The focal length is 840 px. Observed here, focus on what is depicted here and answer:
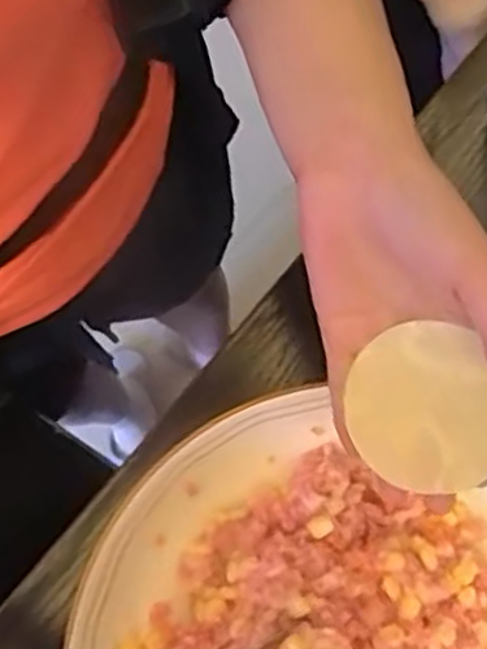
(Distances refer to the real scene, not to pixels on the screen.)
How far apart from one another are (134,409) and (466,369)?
2.952 ft

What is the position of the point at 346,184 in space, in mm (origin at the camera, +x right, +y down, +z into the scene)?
(40, -53, 320)

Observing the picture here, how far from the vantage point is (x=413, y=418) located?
1.176 ft

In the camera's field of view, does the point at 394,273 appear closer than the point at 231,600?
Yes

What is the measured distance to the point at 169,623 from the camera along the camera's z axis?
0.424m

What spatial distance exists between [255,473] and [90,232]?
148mm

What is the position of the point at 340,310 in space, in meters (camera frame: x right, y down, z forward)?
(0.042, -0.005, 0.353)

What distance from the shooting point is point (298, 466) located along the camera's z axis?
0.441 m

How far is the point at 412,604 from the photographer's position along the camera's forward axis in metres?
0.402

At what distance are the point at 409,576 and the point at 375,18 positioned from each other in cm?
25.6

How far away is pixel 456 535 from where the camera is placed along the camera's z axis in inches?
16.71

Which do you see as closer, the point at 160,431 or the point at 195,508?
the point at 195,508

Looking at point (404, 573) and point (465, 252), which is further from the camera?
point (404, 573)

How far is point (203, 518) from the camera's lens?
43.2 centimetres

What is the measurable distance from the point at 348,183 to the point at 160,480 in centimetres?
17.7

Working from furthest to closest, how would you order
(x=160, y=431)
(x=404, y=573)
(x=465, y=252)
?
(x=160, y=431), (x=404, y=573), (x=465, y=252)

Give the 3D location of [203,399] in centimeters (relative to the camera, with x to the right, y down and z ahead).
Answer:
(-2.2, 4.4, 49.5)

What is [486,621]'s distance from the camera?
428 millimetres

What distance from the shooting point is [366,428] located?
0.357 metres

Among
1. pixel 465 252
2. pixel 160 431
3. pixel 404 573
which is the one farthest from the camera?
pixel 160 431

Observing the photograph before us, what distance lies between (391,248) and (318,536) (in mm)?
163

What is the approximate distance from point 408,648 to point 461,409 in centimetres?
12.8

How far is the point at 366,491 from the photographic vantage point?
425 millimetres
